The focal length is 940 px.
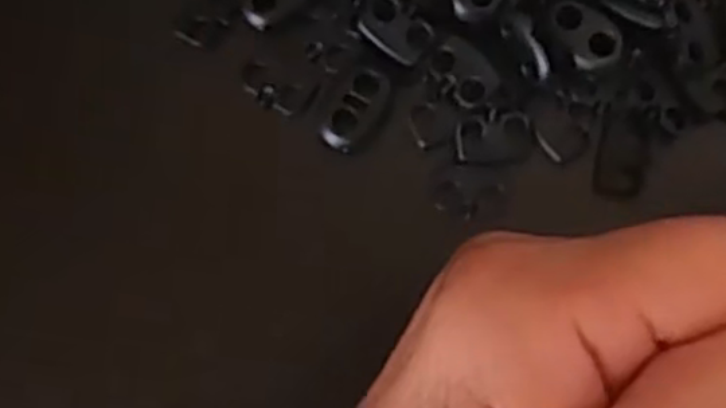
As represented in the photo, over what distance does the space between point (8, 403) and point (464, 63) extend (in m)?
0.410

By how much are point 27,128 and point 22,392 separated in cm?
15.0

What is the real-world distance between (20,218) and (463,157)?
365 mm

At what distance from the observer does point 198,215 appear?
59.9cm

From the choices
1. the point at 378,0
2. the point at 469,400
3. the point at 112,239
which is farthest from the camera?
the point at 112,239

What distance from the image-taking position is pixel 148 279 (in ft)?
1.925

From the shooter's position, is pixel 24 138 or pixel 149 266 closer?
pixel 24 138

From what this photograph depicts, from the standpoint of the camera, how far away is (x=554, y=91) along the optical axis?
0.733ft

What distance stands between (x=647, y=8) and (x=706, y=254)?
0.087 metres

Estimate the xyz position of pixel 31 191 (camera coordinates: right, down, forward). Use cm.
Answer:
(-18.1, -0.7, 52.2)

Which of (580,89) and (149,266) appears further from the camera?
(149,266)

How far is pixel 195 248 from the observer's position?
60.0 cm

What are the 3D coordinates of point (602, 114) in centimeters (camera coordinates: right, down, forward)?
(5.7, -2.1, 22.3)

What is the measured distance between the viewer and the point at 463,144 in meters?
0.222

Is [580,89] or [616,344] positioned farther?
[580,89]

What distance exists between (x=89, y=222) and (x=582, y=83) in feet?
1.300

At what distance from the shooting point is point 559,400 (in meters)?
0.144

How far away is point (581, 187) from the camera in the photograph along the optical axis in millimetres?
226

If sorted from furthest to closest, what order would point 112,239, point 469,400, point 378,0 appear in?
point 112,239
point 378,0
point 469,400

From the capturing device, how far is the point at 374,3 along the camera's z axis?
0.222m

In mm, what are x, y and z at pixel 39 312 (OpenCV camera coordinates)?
(-183, 61, 543)

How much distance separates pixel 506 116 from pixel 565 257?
7.5 centimetres

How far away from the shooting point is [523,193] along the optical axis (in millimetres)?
226
